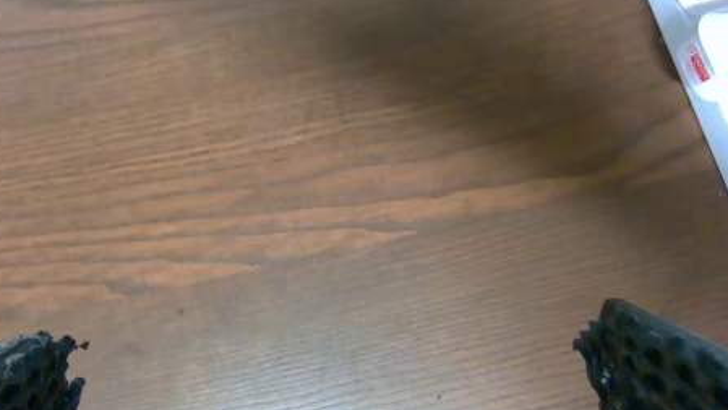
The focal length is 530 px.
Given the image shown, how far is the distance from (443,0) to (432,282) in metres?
0.20

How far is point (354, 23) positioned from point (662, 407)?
0.34m

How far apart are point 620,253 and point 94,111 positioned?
36.9 cm

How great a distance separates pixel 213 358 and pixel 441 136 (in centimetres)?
21.0

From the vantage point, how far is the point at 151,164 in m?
0.35

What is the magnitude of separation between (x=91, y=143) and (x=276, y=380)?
0.21 m

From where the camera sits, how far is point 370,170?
358 mm

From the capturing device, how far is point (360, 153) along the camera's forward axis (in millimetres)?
360

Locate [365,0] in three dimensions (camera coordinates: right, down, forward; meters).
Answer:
(0.001, -0.149, 0.378)

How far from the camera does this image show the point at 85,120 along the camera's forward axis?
1.171 ft

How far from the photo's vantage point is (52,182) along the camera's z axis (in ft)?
1.15

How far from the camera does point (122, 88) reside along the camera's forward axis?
0.36 metres

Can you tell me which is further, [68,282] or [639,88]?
[639,88]

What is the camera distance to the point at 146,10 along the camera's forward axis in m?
0.37

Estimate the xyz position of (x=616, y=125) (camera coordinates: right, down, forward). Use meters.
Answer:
(0.168, -0.054, 0.368)

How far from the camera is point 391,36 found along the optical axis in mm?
374

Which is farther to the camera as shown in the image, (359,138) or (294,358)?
(359,138)

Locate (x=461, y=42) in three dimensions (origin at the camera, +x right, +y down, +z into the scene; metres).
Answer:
(0.068, -0.115, 0.374)

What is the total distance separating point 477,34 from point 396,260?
0.17 meters

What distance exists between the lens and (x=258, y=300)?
34.2cm
